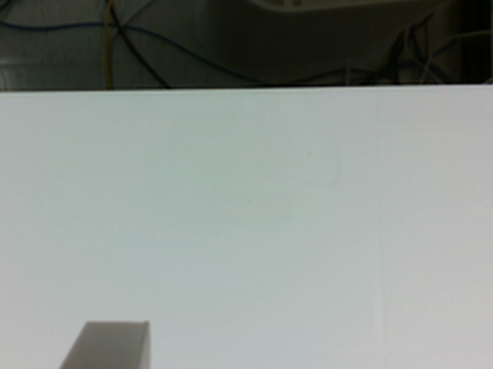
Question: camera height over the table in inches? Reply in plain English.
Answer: The camera is at 16.1 inches.

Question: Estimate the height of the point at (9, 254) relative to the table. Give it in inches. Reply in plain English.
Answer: Its height is 0.0 inches.

